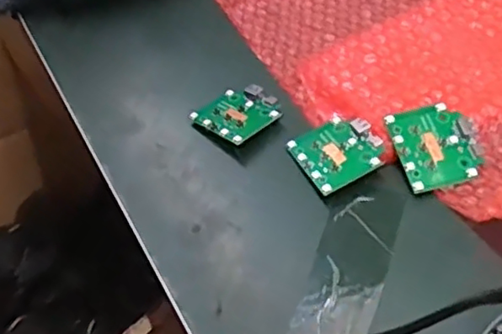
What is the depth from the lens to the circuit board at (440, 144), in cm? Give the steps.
Opposite edges: (423, 106), (448, 189)
Actual size across the view ≈ 5.7 cm
Size in the image = √((448 - 423)² + (189 - 106)²) = 87 px
Focal length ≈ 620 px
Distance = focal length × actual size / size in the image = 620 × 5.7 / 87 = 40.6 cm
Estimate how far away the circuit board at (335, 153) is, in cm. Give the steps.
Opposite edges: (303, 173), (374, 134)
Actual size across the view ≈ 5.6 cm
Size in the image = √((374 - 303)² + (173 - 134)²) = 81 px
Distance = focal length × actual size / size in the image = 620 × 5.6 / 81 = 42.9 cm
